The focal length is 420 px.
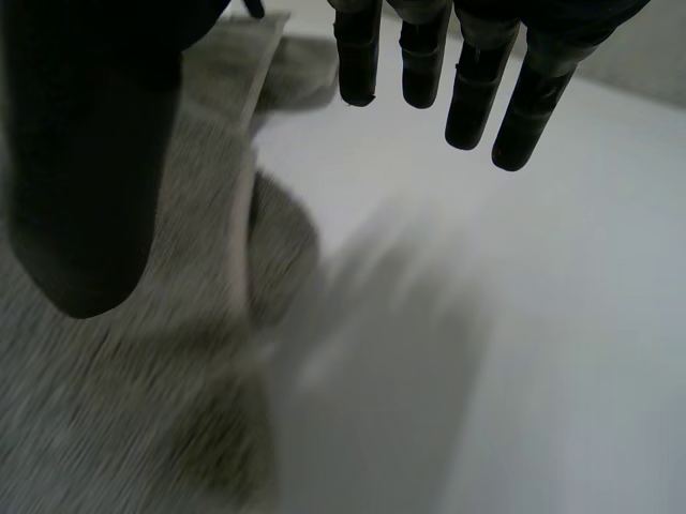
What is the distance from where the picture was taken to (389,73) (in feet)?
1.711

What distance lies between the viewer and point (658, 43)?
1.845ft

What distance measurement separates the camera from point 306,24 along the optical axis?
2.097 feet

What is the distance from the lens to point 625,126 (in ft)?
1.705

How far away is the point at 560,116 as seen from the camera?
508 mm

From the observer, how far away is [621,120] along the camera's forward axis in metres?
0.530

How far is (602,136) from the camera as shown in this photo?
487 mm

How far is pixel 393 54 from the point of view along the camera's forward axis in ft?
1.874

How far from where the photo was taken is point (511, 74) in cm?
59.3
